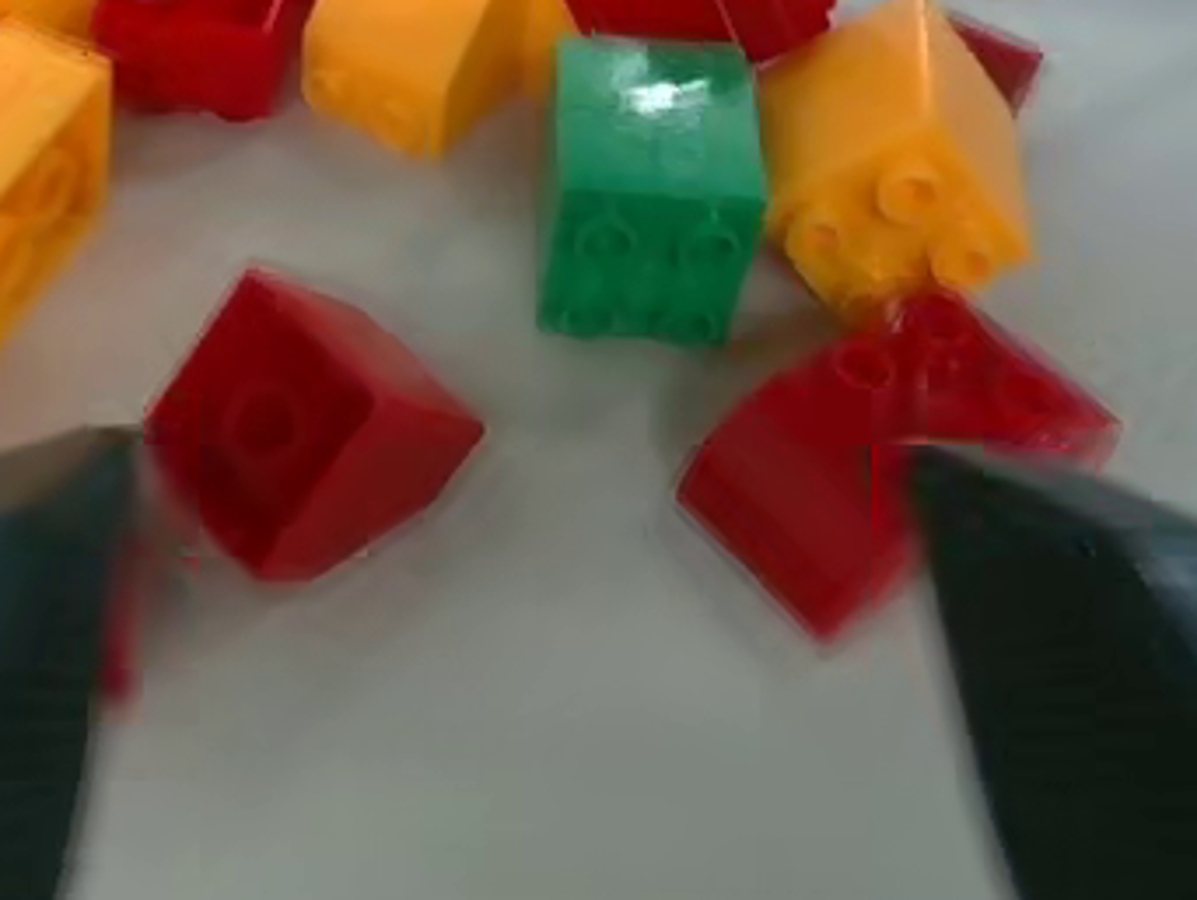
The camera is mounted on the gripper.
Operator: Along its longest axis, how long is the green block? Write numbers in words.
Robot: Five centimetres.
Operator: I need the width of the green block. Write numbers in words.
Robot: Three centimetres.
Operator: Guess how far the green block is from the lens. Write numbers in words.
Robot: Nineteen centimetres.
